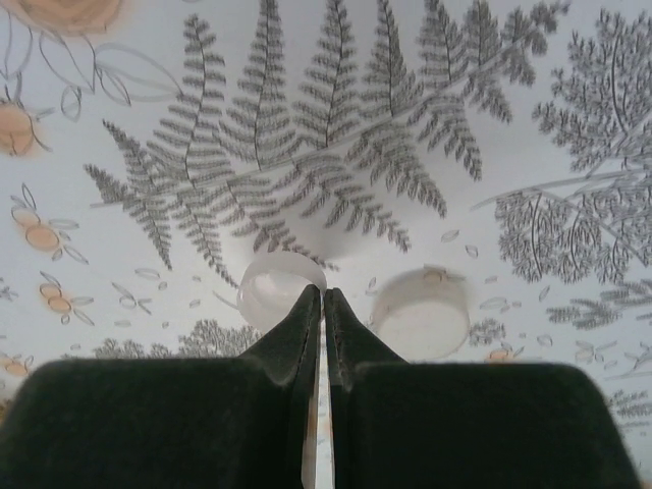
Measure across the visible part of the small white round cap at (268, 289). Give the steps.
Physical span ≈ 3.2 cm
Edges: (239, 310), (312, 260)
Span in pixels = √((312 − 239)² + (310 − 260)²) = 88 px
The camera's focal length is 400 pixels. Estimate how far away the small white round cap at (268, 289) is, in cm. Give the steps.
Distance = focal length × physical span / span in pixels = 400 × 3.2 / 88 = 14.5 cm
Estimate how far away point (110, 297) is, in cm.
17.4
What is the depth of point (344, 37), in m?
0.114
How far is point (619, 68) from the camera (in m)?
0.118
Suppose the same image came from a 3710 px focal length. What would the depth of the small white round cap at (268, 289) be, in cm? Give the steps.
Distance = focal length × physical span / span in pixels = 3710 × 3.2 / 88 = 134.9 cm
